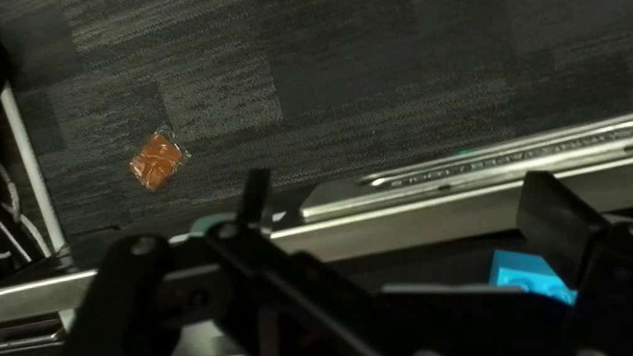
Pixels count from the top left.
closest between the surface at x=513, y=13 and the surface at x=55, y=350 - the surface at x=55, y=350
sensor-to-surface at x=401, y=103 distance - 114.6 cm
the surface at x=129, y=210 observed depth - 137.3 cm
